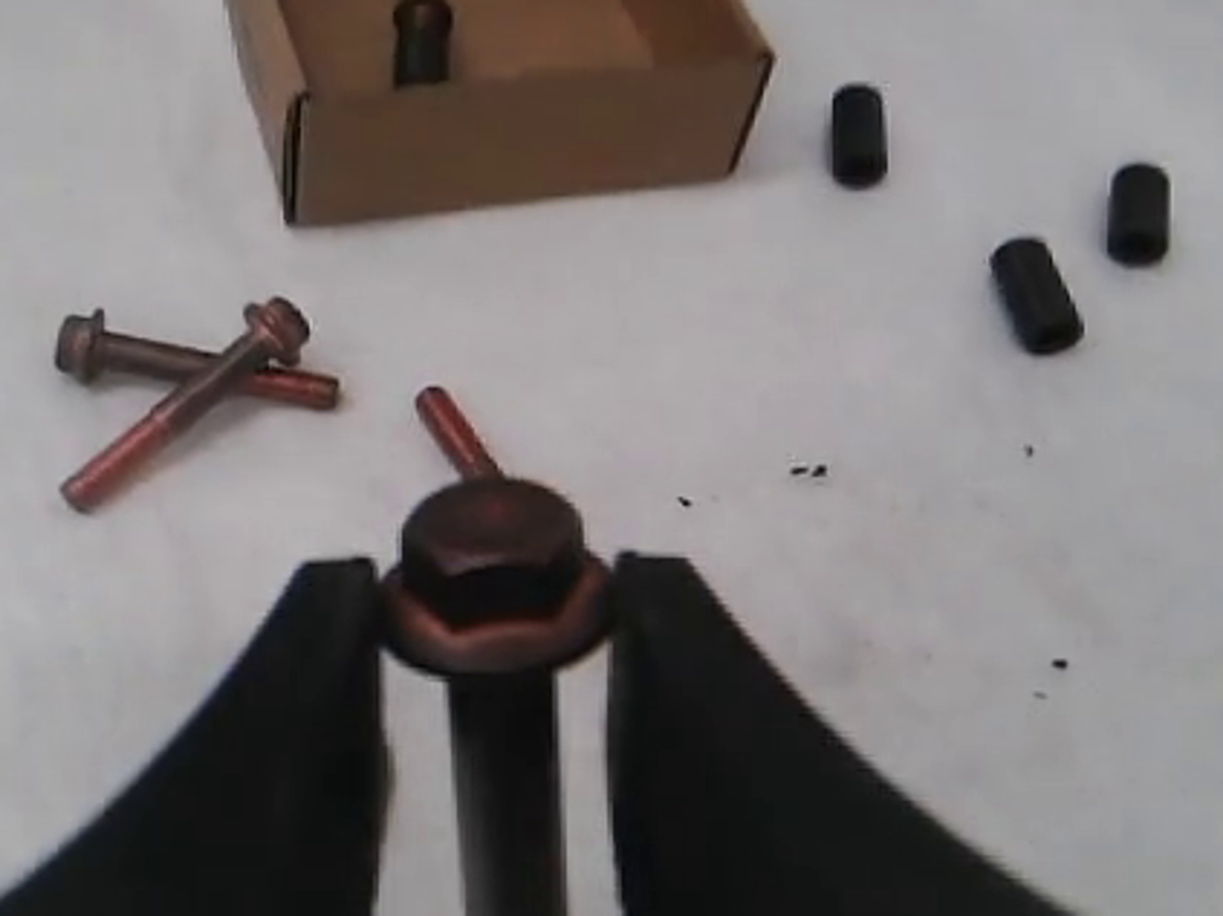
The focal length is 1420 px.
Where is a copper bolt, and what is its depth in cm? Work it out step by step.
Pixel: (279, 327)
Endpoints: (88, 510), (296, 309)
Span in the image = sqrt((296 - 88)^2 + (510 - 309)^2) = 289 px
Physical span: about 7.1 cm
Distance = focal length * physical span / span in the image = 1420 * 7.1 / 289 = 34.9 cm
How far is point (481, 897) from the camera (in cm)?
12.4
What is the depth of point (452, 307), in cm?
40.7
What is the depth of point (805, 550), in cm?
36.8
